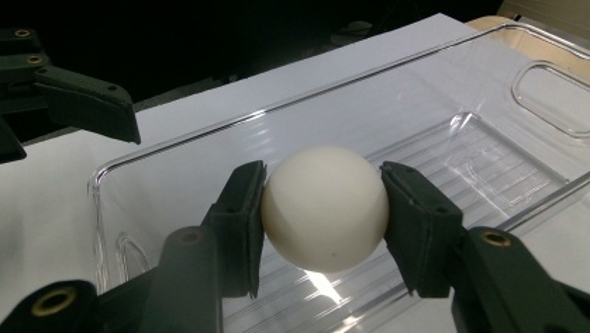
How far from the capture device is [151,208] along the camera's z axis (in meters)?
0.203

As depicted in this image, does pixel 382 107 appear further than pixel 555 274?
Yes

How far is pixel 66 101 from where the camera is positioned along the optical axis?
0.123 metres

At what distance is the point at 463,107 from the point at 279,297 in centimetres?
21.0

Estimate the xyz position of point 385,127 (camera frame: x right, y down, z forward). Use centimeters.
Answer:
(7.2, -3.2, 24.5)

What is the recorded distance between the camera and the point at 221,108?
27.6 centimetres

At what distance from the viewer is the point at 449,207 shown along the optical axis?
7.2 centimetres

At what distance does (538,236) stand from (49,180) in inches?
12.92

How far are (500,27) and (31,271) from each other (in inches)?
12.65

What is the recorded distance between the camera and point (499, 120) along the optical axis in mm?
233

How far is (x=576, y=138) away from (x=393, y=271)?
0.148m

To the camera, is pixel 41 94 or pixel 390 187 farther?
pixel 41 94

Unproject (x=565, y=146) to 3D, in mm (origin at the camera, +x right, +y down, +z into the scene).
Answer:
(183, -13, 205)

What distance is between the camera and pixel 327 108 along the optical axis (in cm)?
26.4

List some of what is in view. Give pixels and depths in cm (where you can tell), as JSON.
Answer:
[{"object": "white ball", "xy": [324, 208]}, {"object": "open bin", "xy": [448, 89], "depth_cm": 27.0}]

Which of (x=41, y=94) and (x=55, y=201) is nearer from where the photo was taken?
(x=41, y=94)

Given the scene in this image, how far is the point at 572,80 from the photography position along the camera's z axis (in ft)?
0.584

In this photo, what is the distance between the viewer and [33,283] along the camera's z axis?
0.175 meters
